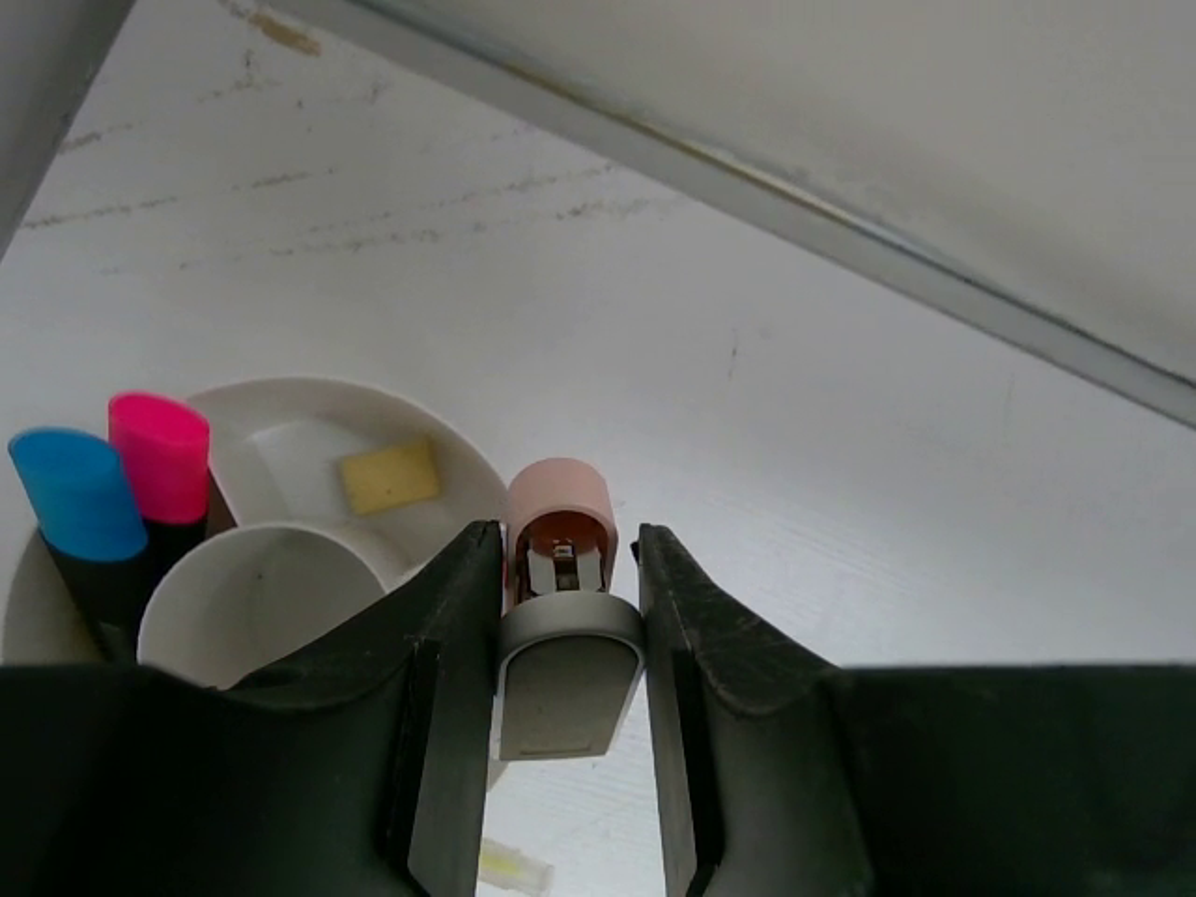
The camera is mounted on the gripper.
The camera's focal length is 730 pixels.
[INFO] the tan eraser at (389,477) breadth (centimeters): 2.2
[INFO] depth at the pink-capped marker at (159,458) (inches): 7.4
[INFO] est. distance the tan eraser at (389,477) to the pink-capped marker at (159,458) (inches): 3.5
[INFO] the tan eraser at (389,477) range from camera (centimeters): 27.1
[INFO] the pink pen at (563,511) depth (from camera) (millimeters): 143
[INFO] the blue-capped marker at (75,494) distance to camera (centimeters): 17.7
